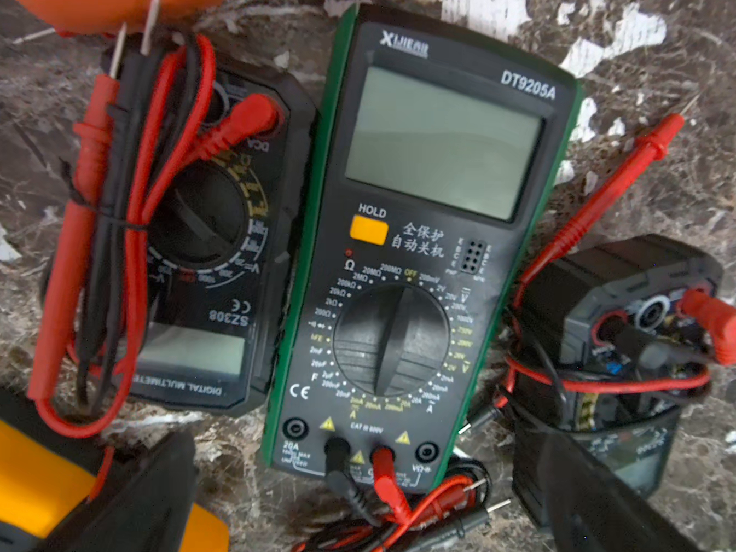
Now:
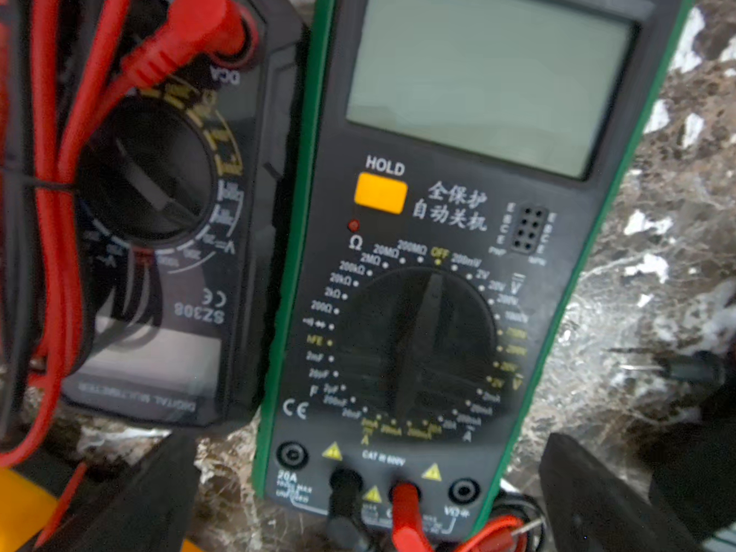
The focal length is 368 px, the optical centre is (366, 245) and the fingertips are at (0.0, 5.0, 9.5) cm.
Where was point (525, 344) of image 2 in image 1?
[471, 339]
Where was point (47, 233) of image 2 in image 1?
[129, 261]
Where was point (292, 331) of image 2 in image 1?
[299, 331]
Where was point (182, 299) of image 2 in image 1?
[216, 307]
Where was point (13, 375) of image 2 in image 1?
[83, 368]
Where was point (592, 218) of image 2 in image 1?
[516, 248]
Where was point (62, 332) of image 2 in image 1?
[131, 334]
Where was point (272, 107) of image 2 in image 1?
[292, 168]
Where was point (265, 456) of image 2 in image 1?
[273, 430]
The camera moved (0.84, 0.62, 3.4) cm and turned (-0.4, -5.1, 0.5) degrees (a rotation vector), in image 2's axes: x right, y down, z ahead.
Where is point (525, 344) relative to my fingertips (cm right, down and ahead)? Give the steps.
Same point in image 1: (471, 339)
Lens distortion: small
Without the rotation = (471, 339) rotated by (0.4, 5.1, -0.5) degrees = (508, 338)
Parallax in x = 508 - 525 = -17 px
Pixels from centre = 508 - 366 = 142 px
Depth = (focal length × move right - pixels from centre × move ahead) / parallax = (368 × 0.84 - 142 × 3.4) / (-17) = (309.12 - 482.8) / (-17) = -173.68 / (-17) = 10.2 cm
Right of the camera = (x - centre x) × depth / focal length = (525 - 366) × 10.2 / 368 = 4.4 cm
Down from the camera = (y - centre y) × depth / focal length = (344 - 245) × 10.2 / 368 = 2.7 cm
From the fingertips = (right, down, depth) - fingertips = (4.4, 2.7, 10.2) - (0.0, 5.0, 9.5) = (4.4, -2.3, 0.7) cm
Is that point where the fingertips would close? no
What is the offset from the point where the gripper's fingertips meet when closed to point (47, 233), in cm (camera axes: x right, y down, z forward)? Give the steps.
Same point in image 1: (129, 261)
Lens distortion: small
Without the rotation = (129, 261) rotated by (0.4, 5.1, -0.5) degrees = (173, 260)
Parallax in x = 173 - 47 = 126 px
Pixels from centre = 173 - 366 = -193 px
Depth = (focal length × move right - pixels from centre × move ahead) / parallax = (368 × 0.84 - (-193) × 3.4) / 126 = (309.12 - (-656.2)) / 126 = 965.32 / 126 = 7.7 cm
Right of the camera = (x - centre x) × depth / focal length = (47 - 366) × 7.7 / 368 = -6.7 cm
Down from the camera = (y - centre y) × depth / focal length = (233 - 245) × 7.7 / 368 = -0.3 cm
From the fingertips = (right, down, depth) - fingertips = (-6.7, -0.3, 7.7) - (0.0, 5.0, 9.5) = (-6.7, -5.3, -1.8) cm
Is that point where the fingertips would close? no
